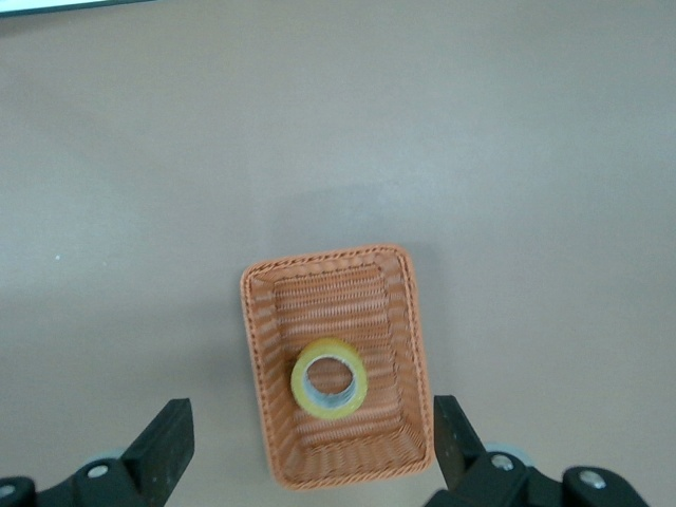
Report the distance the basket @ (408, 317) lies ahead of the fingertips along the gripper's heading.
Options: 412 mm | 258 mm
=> 412 mm
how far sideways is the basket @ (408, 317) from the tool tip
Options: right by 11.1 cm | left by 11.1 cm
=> right by 11.1 cm
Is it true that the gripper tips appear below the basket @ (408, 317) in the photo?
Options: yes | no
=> yes
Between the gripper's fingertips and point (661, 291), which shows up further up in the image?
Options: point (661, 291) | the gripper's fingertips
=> point (661, 291)
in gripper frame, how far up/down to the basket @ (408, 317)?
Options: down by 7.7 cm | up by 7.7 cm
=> down by 7.7 cm
